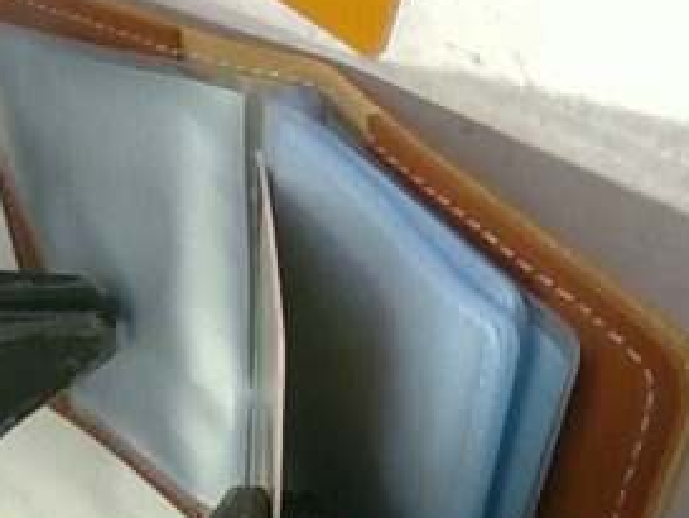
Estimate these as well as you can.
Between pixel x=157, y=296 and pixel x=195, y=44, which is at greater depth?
pixel x=157, y=296
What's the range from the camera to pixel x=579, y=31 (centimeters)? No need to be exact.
12
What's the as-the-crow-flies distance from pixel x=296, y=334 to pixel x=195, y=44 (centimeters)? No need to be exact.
5
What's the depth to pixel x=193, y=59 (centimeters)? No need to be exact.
15
